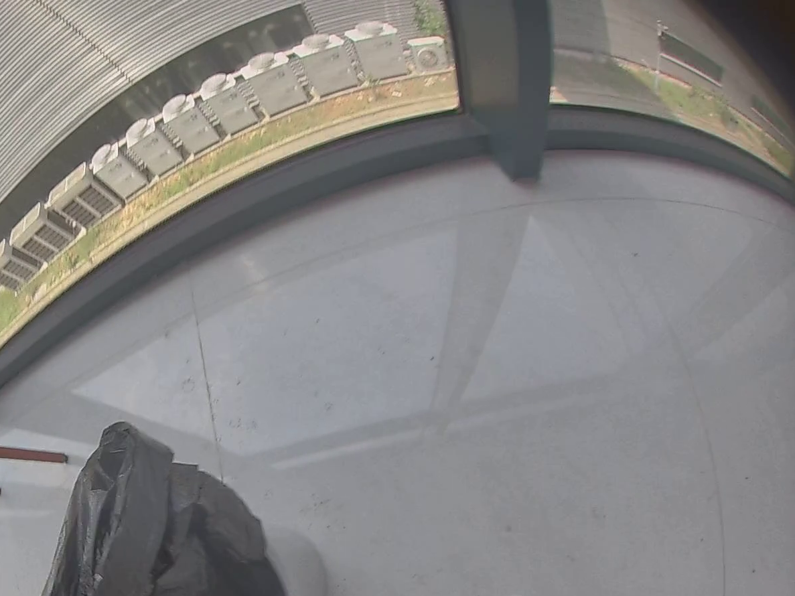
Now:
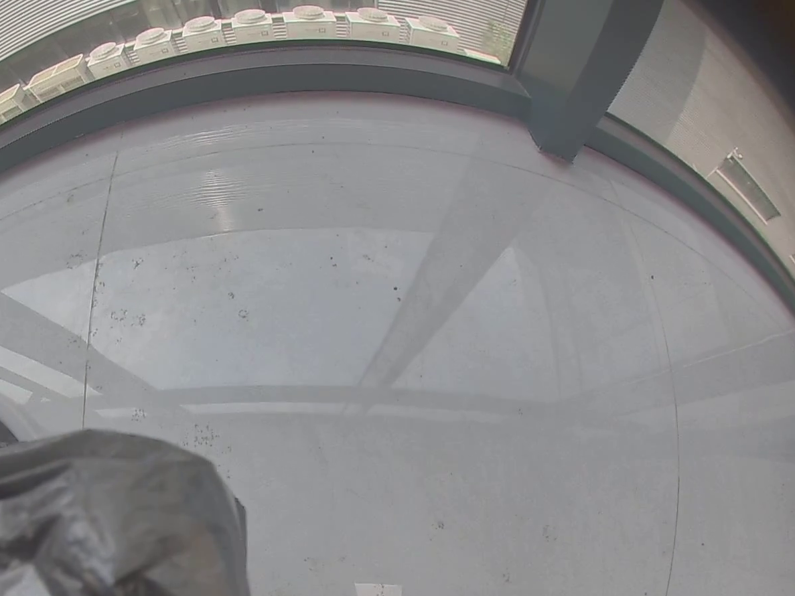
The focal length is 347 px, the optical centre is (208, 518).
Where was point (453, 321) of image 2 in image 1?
[480, 369]
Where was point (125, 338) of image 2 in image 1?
[244, 439]
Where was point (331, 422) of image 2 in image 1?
[409, 471]
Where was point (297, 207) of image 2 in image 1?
[344, 310]
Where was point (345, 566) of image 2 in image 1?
[442, 574]
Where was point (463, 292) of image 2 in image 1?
[482, 343]
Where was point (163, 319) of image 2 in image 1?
[269, 420]
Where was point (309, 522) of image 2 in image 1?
[408, 547]
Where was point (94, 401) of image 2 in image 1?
[231, 489]
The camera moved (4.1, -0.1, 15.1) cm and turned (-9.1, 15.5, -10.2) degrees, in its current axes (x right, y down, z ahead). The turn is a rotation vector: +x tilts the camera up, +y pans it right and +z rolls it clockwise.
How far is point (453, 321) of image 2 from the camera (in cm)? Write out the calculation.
In image 1: (480, 369)
Lens distortion: too large to triangulate
Estimated depth ≈ 29.2 cm
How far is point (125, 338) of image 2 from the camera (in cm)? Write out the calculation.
In image 1: (244, 439)
Lens distortion: too large to triangulate
Estimated depth ≈ 38.9 cm
